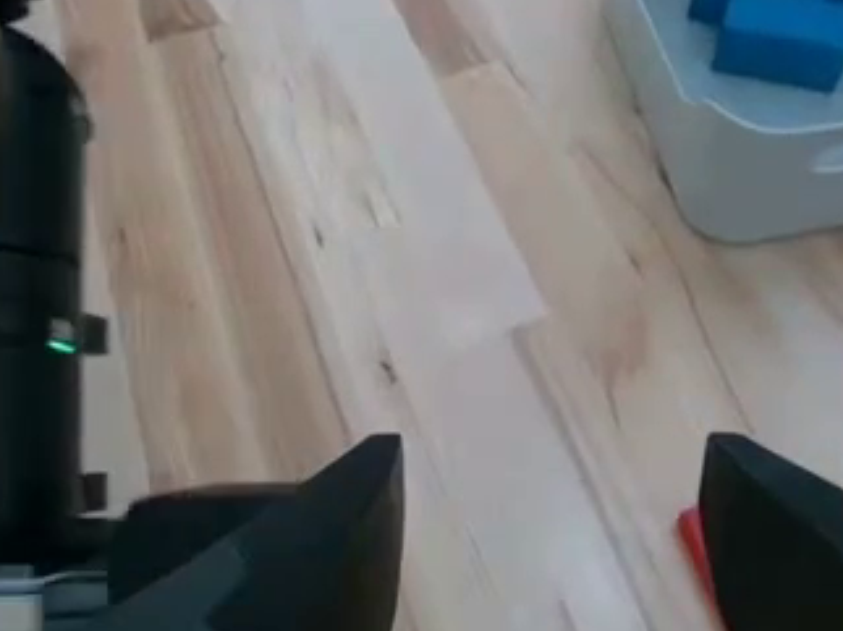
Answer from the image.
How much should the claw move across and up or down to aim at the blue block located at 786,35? Go 0.135 m to the right and 0.045 m up.
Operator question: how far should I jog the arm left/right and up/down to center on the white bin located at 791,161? Move the gripper 0.109 m to the right and 0.002 m up.
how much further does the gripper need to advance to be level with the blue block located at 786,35 Still 0.325 m.
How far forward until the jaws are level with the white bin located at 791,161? About 0.227 m, forward only.
